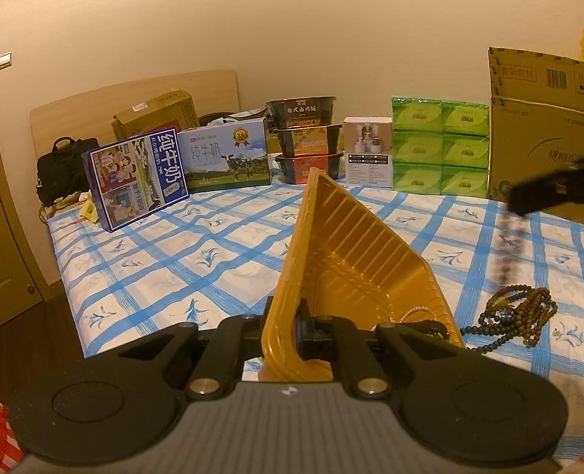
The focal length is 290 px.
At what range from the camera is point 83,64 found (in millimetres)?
990

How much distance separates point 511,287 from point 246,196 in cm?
66.4

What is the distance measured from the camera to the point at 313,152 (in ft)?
2.653

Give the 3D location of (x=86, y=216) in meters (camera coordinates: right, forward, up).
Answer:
(-0.679, 0.768, 0.068)

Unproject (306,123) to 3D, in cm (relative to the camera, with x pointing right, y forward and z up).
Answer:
(4.2, 77.1, 32.2)

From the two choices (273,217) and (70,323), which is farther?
(70,323)

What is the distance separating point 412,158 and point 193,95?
4.674 feet

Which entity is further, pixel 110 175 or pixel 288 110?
pixel 288 110

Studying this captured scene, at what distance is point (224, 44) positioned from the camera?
1578 mm

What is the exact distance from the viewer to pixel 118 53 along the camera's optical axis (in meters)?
1.112

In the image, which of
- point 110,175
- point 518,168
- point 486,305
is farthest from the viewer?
point 110,175

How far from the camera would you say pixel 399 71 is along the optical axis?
111.9 centimetres

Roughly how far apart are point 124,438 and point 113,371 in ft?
0.079

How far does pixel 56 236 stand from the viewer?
0.669 meters

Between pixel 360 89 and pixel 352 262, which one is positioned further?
pixel 360 89

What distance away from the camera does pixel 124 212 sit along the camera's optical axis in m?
0.669

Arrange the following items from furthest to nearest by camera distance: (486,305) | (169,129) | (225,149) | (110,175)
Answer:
(225,149), (169,129), (110,175), (486,305)

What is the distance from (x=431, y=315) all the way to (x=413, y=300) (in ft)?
0.141

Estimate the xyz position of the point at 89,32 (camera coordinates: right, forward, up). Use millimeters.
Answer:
(-1089, 933, 1104)

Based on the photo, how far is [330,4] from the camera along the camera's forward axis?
111.4 centimetres

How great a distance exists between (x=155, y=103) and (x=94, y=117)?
0.350 m

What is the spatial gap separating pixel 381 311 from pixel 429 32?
1.285m

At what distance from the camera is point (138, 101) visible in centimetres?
128.5
